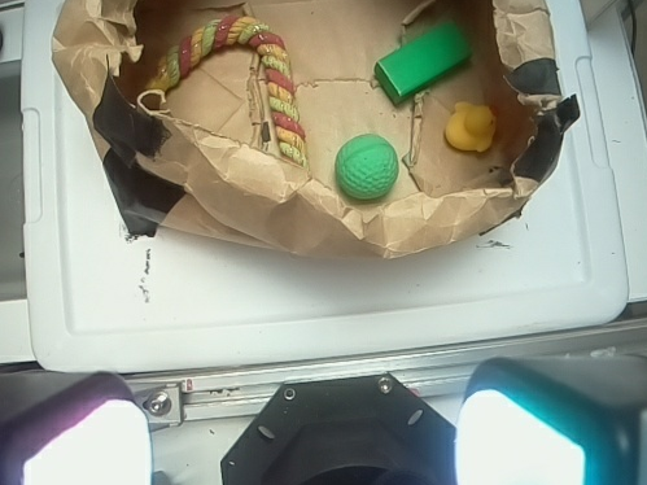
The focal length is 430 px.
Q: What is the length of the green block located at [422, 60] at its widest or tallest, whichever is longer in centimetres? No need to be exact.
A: 7
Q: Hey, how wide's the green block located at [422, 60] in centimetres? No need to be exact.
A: 3
